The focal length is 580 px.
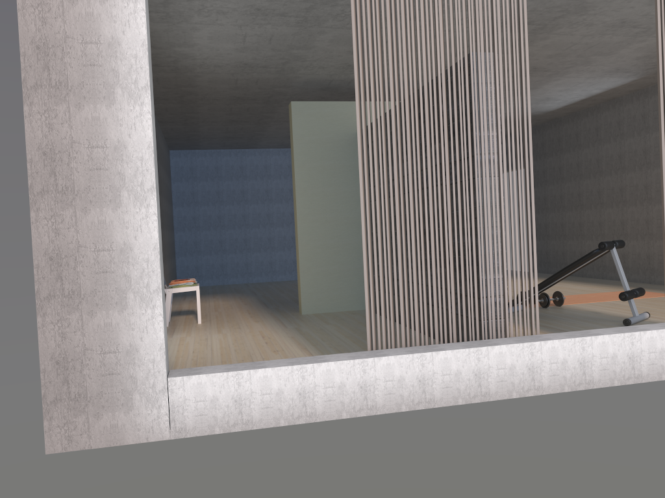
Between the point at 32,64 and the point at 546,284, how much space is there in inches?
187

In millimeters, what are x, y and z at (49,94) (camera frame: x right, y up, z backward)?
(-1344, 731, -2730)

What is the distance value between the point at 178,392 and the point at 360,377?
94 cm

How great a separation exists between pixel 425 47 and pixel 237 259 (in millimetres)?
8927

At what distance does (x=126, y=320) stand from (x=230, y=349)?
2.12 m

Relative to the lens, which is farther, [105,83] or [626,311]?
[626,311]

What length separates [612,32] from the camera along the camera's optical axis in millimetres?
5598

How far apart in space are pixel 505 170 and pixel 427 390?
1.40m

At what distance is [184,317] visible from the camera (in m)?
7.08

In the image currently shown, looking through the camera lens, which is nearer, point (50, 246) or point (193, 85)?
point (50, 246)

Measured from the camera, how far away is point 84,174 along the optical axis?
9.08ft

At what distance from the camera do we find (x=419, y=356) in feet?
10.4

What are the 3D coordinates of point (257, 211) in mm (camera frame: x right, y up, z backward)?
(-1552, 772, -11914)

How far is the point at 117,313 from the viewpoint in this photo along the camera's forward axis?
9.23ft

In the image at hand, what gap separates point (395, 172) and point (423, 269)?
589 mm

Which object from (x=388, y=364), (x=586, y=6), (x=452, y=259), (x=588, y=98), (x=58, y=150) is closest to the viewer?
(x=58, y=150)

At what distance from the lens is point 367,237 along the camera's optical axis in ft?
11.0

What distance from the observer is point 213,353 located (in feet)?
15.6

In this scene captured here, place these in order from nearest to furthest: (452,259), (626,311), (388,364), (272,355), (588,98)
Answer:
1. (388,364)
2. (452,259)
3. (272,355)
4. (626,311)
5. (588,98)

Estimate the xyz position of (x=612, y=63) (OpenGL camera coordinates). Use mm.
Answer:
(3266, 2168, -6712)

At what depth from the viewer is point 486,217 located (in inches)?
136

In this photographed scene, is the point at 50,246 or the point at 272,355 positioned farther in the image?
the point at 272,355

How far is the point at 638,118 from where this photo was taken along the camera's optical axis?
8248 mm
